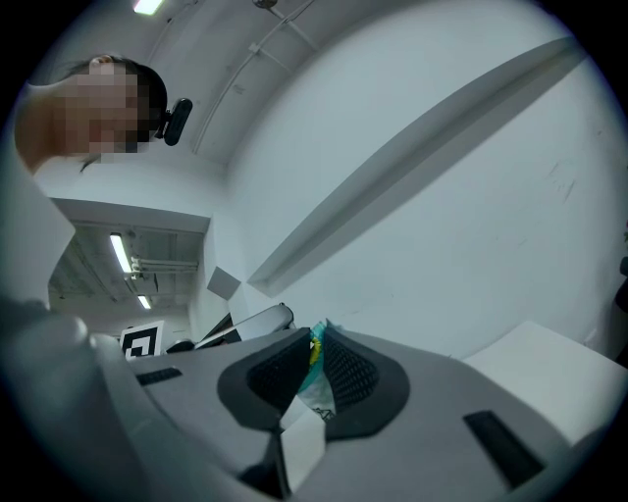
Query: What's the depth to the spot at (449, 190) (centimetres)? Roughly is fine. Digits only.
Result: 41
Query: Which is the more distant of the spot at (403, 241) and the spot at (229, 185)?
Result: spot at (229, 185)
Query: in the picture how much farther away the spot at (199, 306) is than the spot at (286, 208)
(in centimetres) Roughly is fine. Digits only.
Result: 175
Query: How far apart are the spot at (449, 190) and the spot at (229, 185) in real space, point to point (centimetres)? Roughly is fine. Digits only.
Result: 186
